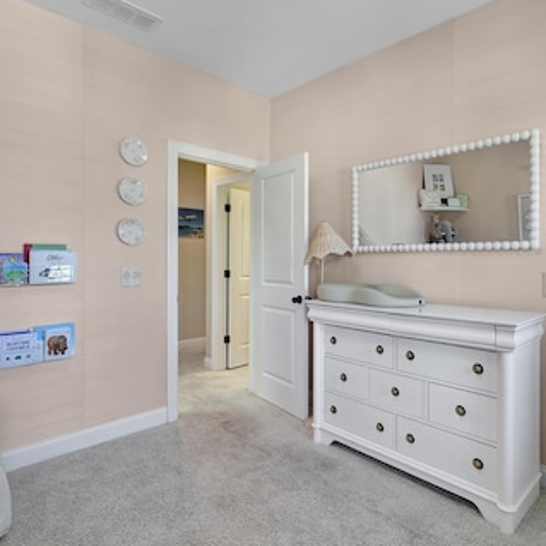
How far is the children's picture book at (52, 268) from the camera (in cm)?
249.4
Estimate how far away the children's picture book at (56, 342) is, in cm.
252.1
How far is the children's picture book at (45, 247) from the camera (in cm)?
246.3
